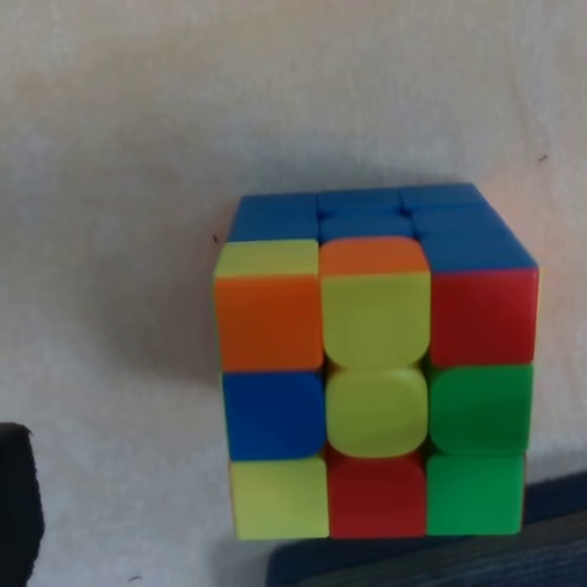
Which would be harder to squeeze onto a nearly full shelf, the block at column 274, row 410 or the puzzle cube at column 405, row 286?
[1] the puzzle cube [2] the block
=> [1]
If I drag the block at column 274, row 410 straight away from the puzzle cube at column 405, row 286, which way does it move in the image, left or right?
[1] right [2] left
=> [2]
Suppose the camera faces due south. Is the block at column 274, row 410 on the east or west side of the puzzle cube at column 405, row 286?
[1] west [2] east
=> [2]
